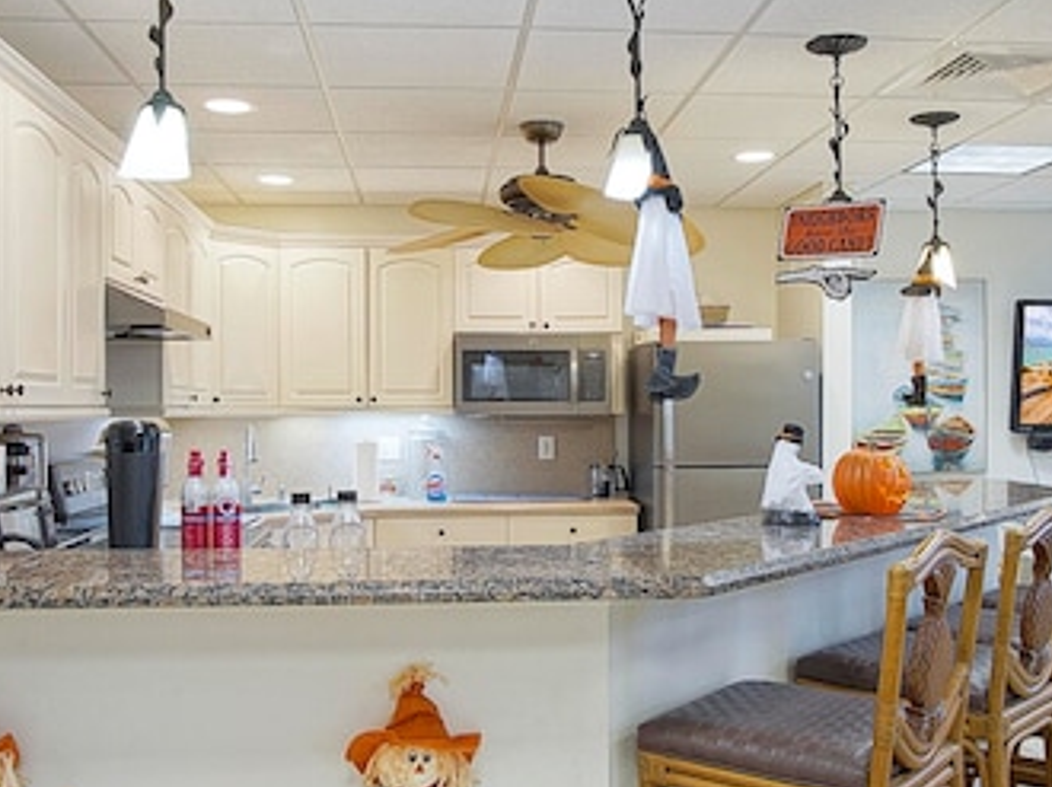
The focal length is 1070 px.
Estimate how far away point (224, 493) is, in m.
2.53
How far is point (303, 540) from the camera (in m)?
2.87
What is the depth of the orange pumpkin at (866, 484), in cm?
314.6
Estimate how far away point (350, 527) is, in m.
2.91
